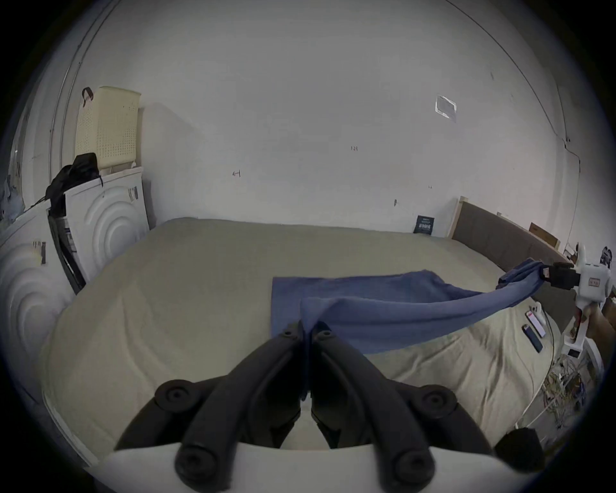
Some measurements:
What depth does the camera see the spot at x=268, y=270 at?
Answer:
Somewhere near 564mm.
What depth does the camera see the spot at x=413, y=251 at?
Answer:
Somewhere near 818mm.
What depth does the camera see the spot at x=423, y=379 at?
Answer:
Somewhere near 252mm.
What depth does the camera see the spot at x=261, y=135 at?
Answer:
Somewhere near 825mm.
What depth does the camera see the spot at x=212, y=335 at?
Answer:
Somewhere near 321mm.
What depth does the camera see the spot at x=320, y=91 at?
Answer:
Somewhere near 735mm.
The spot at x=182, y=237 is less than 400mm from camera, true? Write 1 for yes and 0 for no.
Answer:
0
